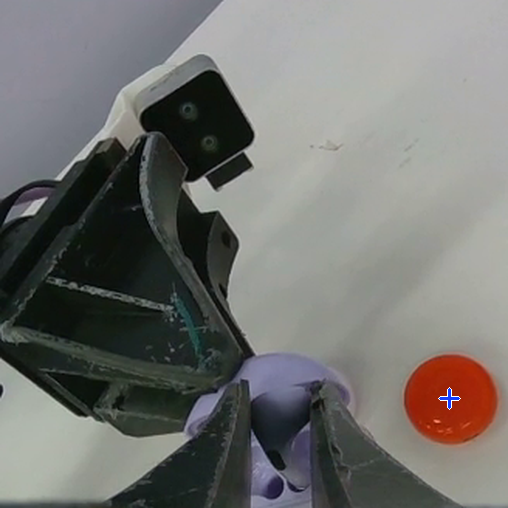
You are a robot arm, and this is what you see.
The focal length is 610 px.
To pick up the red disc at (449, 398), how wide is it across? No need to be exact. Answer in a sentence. That'd be about 5 cm.
